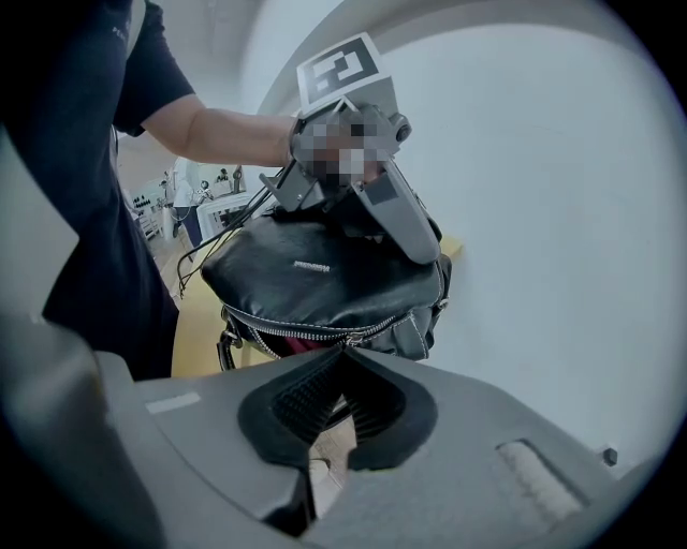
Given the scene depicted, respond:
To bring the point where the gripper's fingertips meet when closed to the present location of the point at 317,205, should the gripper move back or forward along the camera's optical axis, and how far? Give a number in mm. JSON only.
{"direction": "forward", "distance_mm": 42}

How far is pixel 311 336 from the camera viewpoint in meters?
0.10

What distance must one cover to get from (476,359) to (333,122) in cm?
68.9

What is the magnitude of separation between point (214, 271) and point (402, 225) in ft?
0.57

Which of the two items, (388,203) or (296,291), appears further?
(296,291)

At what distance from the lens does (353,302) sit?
110mm

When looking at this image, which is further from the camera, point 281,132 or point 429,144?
point 429,144

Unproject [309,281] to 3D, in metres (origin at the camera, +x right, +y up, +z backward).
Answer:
(-0.030, -0.009, -0.140)

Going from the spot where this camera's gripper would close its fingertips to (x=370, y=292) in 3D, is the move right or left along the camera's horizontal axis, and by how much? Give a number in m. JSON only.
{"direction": "right", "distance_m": 0.026}

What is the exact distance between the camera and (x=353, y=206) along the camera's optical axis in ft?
0.51

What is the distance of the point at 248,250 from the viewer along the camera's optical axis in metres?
0.16

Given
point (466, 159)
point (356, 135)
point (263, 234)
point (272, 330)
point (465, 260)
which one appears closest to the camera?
point (356, 135)

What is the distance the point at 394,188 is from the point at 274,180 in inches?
4.90

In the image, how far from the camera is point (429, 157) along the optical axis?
0.34 m

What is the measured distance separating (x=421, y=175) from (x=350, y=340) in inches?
18.60

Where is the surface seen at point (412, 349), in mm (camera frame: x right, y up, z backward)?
(58, -65, -123)

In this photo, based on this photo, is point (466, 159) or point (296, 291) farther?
point (466, 159)

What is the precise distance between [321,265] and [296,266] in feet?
0.08

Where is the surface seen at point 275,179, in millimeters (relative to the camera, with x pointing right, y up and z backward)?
(-72, 96, -149)

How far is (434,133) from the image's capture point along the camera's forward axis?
303 millimetres

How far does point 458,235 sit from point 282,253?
429 millimetres

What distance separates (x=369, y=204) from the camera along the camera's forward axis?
0.11 metres

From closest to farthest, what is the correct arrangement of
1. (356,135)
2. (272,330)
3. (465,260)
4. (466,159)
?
(356,135), (272,330), (466,159), (465,260)

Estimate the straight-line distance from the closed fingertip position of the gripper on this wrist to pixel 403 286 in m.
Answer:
0.07

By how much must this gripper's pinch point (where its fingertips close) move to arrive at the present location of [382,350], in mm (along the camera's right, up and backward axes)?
(36, -6, -7)

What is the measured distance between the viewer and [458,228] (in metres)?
0.37

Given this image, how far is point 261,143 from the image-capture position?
141 mm
